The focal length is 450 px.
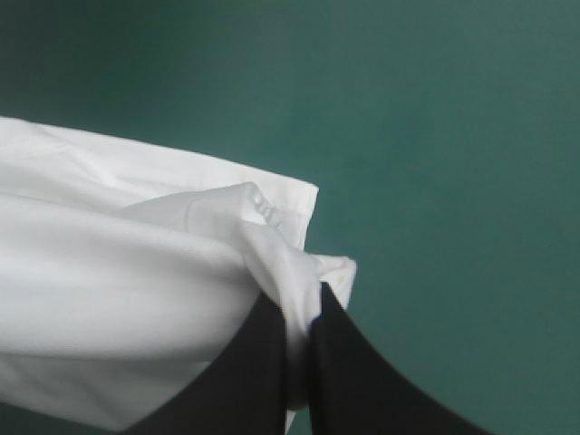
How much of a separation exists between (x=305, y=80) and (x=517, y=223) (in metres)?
0.17

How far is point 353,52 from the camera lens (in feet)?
1.04

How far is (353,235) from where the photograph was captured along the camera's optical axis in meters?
0.29

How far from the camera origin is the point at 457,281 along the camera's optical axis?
0.29 metres

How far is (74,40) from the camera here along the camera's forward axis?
0.29 m

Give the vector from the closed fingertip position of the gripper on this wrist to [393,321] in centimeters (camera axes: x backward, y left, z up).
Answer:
(-15.4, -6.3, -4.5)

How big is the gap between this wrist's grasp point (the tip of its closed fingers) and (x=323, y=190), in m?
0.17

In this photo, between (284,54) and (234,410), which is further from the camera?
(284,54)

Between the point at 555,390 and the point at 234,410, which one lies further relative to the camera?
the point at 555,390

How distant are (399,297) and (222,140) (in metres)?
0.15

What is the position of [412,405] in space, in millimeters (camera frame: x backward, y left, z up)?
(-66, -18, -31)

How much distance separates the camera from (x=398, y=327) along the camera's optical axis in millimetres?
276

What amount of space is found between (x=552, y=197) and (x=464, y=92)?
0.310ft

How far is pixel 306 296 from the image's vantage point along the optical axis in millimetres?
104

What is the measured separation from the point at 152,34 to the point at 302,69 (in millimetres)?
102

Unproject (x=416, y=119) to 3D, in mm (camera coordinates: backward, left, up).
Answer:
(-313, -89, 54)

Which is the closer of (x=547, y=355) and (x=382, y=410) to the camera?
(x=382, y=410)

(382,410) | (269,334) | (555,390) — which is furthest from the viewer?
(555,390)

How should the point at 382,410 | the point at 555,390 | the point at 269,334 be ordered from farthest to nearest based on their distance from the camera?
the point at 555,390, the point at 269,334, the point at 382,410

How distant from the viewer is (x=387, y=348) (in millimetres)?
272

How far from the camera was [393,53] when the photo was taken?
1.059ft

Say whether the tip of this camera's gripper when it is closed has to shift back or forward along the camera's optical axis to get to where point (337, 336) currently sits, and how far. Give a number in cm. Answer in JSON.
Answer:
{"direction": "back", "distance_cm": 3.3}

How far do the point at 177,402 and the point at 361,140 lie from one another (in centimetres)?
25.4

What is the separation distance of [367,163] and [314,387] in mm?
221

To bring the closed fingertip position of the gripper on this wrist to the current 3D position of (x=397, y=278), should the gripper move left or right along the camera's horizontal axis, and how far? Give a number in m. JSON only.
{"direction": "right", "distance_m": 0.067}

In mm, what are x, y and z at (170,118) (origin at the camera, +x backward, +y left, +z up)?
(-286, 75, 50)

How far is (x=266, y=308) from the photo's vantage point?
0.332ft
